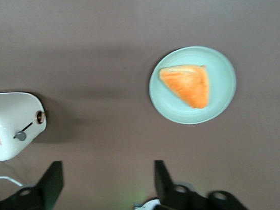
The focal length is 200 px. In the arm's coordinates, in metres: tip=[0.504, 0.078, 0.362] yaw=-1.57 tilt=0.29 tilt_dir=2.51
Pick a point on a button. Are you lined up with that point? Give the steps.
Button: at (21, 135)
Going straight down, the gripper lands at: (144, 64)
Gap right in the picture: about -0.269 m
Gap up in the picture: about -0.137 m
Picture right, in the arm's axes = (cos(yaw), sin(yaw)) = (cos(-1.57), sin(-1.57)) = (0.001, -1.000)
Picture up, in the arm's axes = (-sin(yaw), cos(yaw)) = (1.000, 0.001)
Move = gap right * picture right + gap up * picture up = -0.269 * (0.001, -1.000) + (-0.137) * (1.000, 0.001) = (-0.137, 0.269) m
Goal = tip + move = (0.504, 0.078) + (-0.137, 0.269) = (0.367, 0.347) m
Length of the move = sqrt((-0.137)^2 + 0.269^2) = 0.302 m
Lined up (within 0.02 m)? 0.302 >= 0.02, so no
